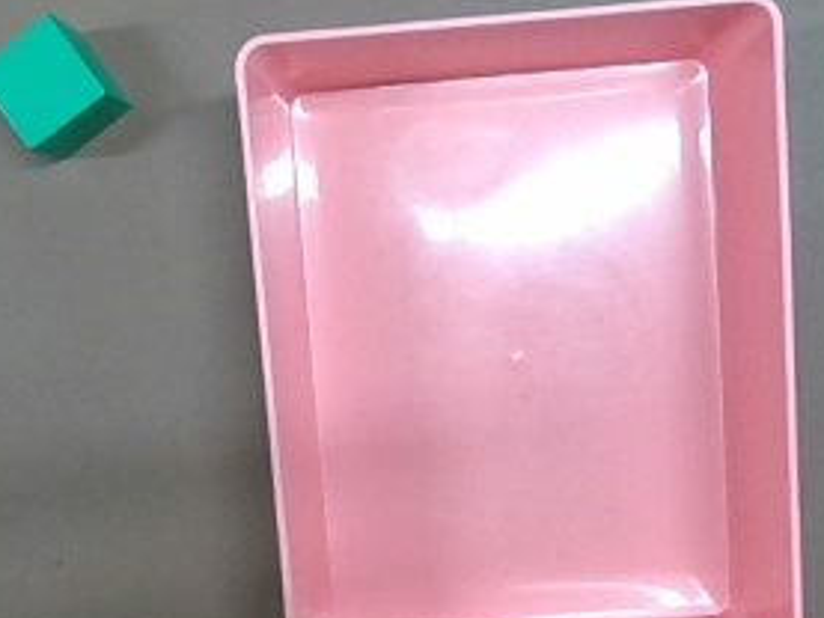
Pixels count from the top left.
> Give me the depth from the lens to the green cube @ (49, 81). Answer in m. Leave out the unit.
0.567
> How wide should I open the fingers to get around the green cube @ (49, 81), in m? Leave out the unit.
0.055
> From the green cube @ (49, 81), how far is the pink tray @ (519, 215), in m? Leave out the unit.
0.247
